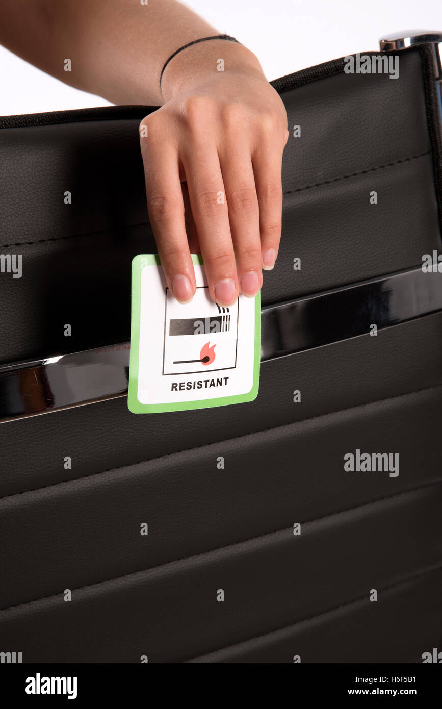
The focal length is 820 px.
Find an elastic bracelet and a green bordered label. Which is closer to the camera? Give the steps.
Elastic bracelet: pixel (196, 42), depth: about 54.6 cm
Green bordered label: pixel (189, 345), depth: about 47.6 cm
Compare the depths: 47.6 < 54.6
Answer: green bordered label
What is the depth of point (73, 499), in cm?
51.2
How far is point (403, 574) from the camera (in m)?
0.635
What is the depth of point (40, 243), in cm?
47.1
